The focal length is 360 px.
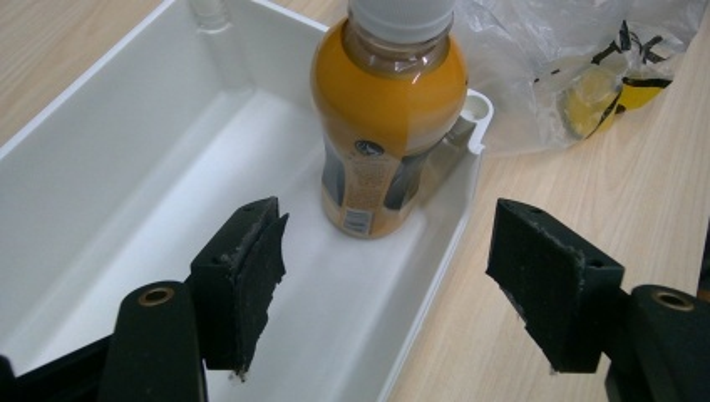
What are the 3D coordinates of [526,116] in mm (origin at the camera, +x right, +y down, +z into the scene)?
(104, -51, 219)

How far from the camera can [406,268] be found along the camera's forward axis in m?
0.230

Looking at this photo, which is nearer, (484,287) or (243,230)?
(243,230)

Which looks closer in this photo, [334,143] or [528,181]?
[334,143]

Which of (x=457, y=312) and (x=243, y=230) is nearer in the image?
(x=243, y=230)

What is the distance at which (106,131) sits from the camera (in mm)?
206

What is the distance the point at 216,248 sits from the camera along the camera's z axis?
0.074 m

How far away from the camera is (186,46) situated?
0.228 m

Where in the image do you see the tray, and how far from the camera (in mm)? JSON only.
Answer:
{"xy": [108, 159], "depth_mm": 215}

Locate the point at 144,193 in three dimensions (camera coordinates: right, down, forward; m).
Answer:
(-0.142, -0.005, 0.244)

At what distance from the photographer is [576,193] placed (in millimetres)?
258

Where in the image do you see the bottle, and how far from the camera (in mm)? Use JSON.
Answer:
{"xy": [385, 118], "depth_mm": 121}

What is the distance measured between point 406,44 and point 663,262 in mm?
251

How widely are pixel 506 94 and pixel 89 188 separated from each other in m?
0.252

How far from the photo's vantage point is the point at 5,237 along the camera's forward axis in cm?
18.2

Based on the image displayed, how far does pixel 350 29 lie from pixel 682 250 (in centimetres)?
27.4

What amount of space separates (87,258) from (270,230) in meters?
0.202

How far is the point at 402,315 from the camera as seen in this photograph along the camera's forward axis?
20.8 cm

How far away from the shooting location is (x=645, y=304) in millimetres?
62
